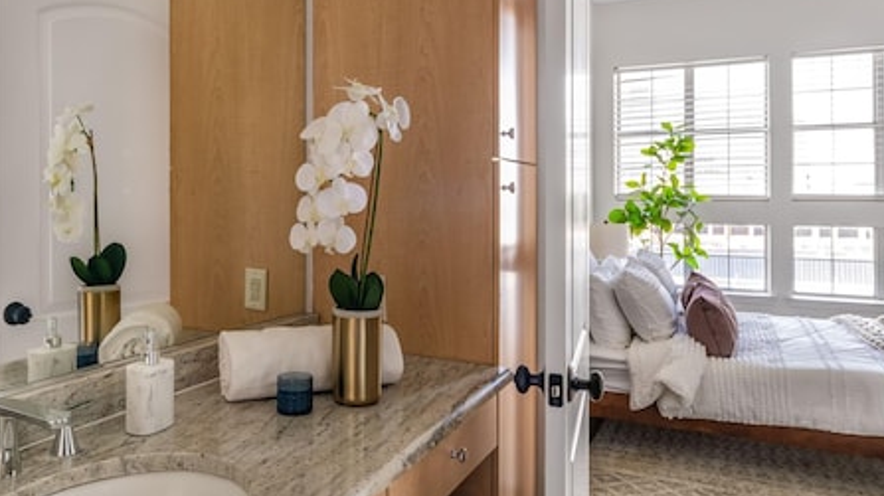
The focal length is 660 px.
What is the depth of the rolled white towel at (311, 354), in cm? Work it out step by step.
Endpoints: (218, 368), (402, 349)
True size ≈ 39.1 cm
Size in the image = √((402 − 218)² + (368 − 349)²) = 185 px
Depth = focal length × true size / size in the image = 660 × 39.1 / 185 = 139.5 cm
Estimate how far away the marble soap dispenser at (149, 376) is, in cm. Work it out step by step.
Endpoints: (150, 329), (149, 435)
True size ≈ 18.9 cm
Size in the image = √((150 − 149)² + (435 − 329)²) = 106 px
Depth = focal length × true size / size in the image = 660 × 18.9 / 106 = 117.7 cm
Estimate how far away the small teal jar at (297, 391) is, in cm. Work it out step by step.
Endpoints: (294, 371), (294, 416)
True size ≈ 8.8 cm
Size in the image = 416 − 371 = 45 px
Depth = focal length × true size / size in the image = 660 × 8.8 / 45 = 129.1 cm
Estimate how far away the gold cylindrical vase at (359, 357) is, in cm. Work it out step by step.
Endpoints: (357, 311), (356, 406)
True size ≈ 19.4 cm
Size in the image = √((357 − 356)² + (406 − 311)²) = 95 px
Depth = focal length × true size / size in the image = 660 × 19.4 / 95 = 134.8 cm
